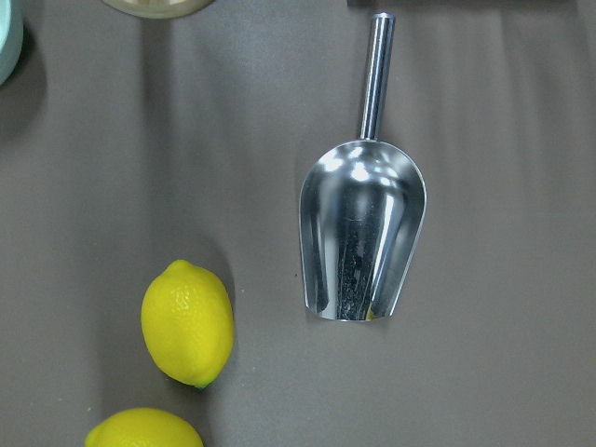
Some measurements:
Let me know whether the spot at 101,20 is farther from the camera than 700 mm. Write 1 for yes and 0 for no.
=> 0
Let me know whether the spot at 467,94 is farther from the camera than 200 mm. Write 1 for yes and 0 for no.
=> 1
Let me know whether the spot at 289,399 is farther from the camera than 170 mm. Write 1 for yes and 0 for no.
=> 1
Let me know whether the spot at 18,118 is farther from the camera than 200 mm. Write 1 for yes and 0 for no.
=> 1
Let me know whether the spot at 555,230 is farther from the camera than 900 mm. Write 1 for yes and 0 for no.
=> 0
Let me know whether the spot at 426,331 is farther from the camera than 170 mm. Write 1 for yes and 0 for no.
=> 1
